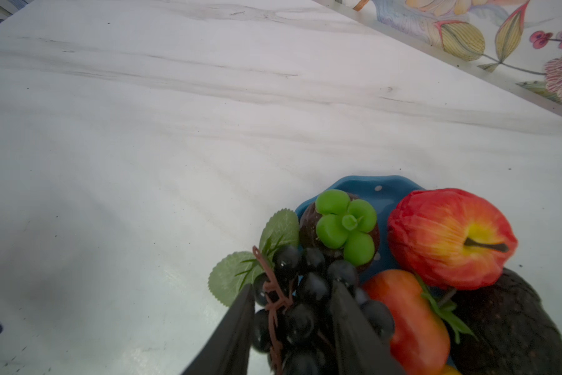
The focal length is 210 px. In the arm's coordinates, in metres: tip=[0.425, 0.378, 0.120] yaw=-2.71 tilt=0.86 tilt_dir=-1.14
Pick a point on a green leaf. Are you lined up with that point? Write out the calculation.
Green leaf: at (234, 272)
Spot straight below the gripper: (293, 297)
Offset right in the image ≈ -0.034 m
Offset up in the image ≈ 0.010 m
Image right, in the arm's axes = (cos(yaw), sin(yaw)) = (cos(-2.71), sin(-2.71)) = (-0.908, -0.418)
Image up, in the arm's axes = (-sin(yaw), cos(yaw)) = (0.418, -0.908)
Move = offset right * image right + offset up * image up = -0.034 * (-0.908, -0.418) + 0.010 * (0.418, -0.908) = (0.035, 0.005) m
New position = tip + move = (0.425, 0.378) + (0.035, 0.005) = (0.460, 0.383) m
Distance to move = sqrt(0.035^2 + 0.005^2) = 0.035 m
Lined up (within 0.02 m)? 0.035 >= 0.02, so no
